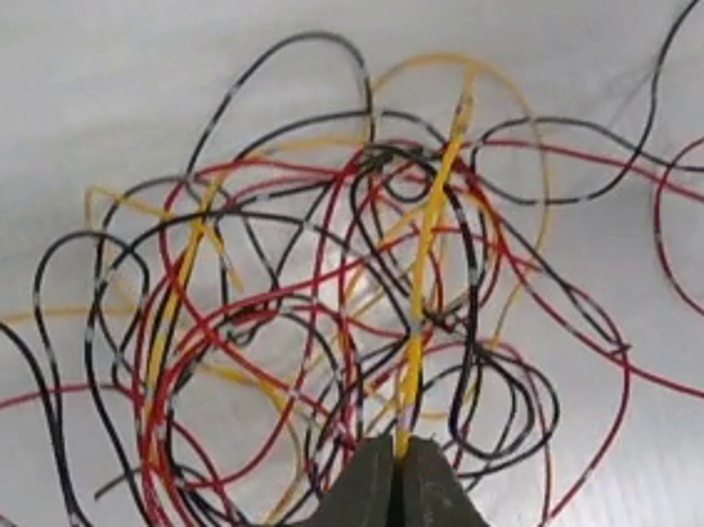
Please compute the straight-line distance between the spot at (235, 155) and the spot at (633, 113). (in m) Answer in JSON.
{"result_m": 0.12}
Please compute the straight-line distance between the spot at (466, 50) and the spot at (531, 389). (in m) Answer in JSON.
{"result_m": 0.10}
Please compute the straight-line distance between the spot at (227, 418) and the spot at (692, 257). (in m) Answer in JSON.
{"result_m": 0.15}
what is distance of the spot at (227, 418) to the camera
(in m) Answer in JSON.
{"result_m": 0.28}
From this vantage point, how far off is the spot at (235, 155) (m)? Answer in JSON.
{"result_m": 0.28}
I'd like the distance from the camera to the spot at (625, 284). (in m) Answer in JSON.
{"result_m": 0.30}
Let me know the depth of the spot at (531, 389). (in m) Answer in JSON.
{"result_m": 0.29}
